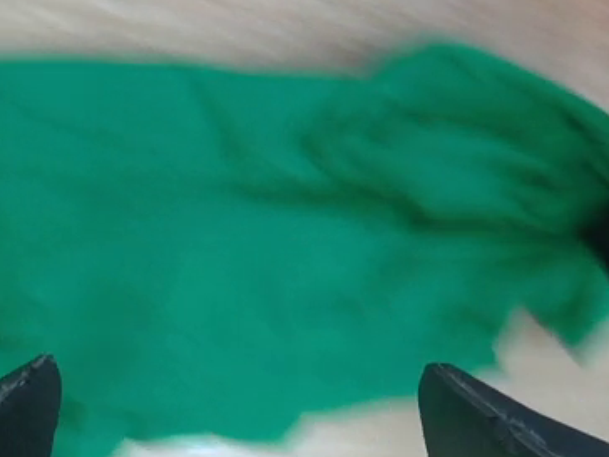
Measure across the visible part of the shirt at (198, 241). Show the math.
Physical span ~ 18.8 cm
Edge pixels: (191, 63), (206, 435)
Span in pixels = sqrt((206 - 191)**2 + (435 - 63)**2) = 372 px
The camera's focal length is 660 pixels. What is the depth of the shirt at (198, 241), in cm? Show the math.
Depth = focal length * physical span / span in pixels = 660 * 18.8 / 372 = 33.4 cm
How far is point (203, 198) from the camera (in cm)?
33.1
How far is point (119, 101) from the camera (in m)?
0.311
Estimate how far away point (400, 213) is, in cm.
38.0
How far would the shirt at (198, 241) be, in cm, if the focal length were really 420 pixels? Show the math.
Depth = focal length * physical span / span in pixels = 420 * 18.8 / 372 = 21.2 cm
